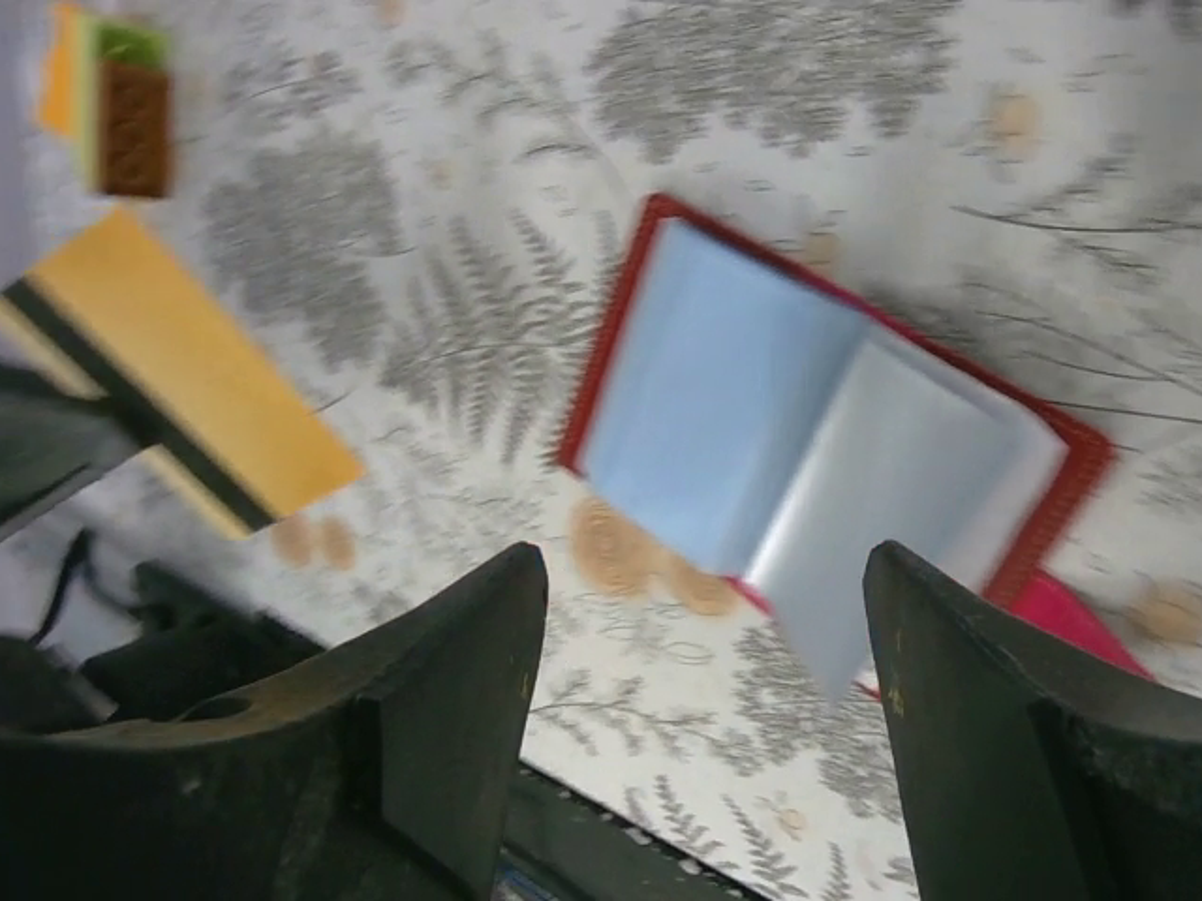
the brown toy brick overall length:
2.4 inches
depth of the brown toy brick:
15.2 inches
